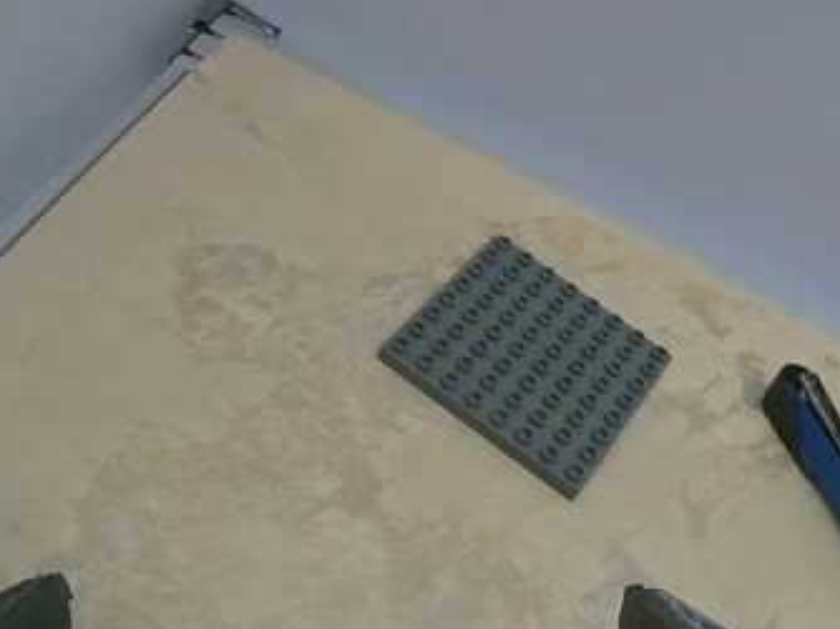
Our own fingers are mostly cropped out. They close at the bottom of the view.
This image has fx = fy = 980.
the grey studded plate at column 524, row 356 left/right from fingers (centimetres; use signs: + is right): +8.0
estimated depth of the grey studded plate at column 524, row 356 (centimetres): 54.1
